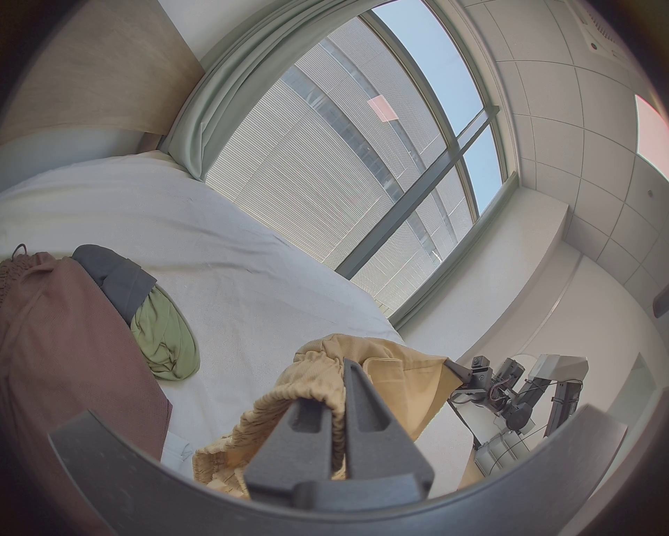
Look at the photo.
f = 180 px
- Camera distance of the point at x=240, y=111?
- Approximately 67.1 cm
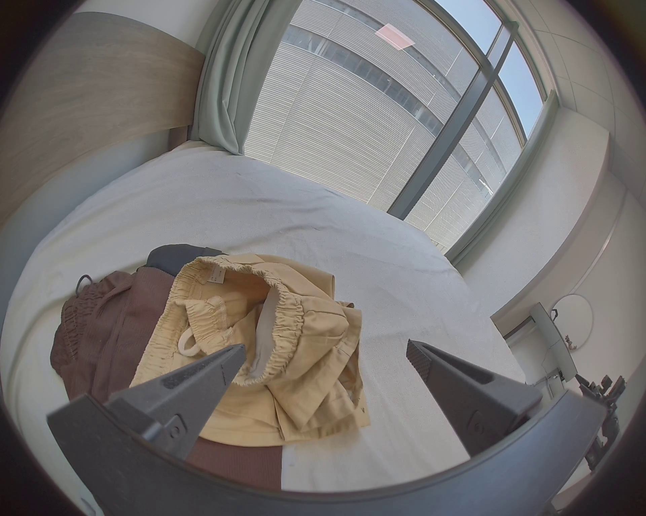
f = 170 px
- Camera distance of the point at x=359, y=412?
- Approximately 18.4 cm
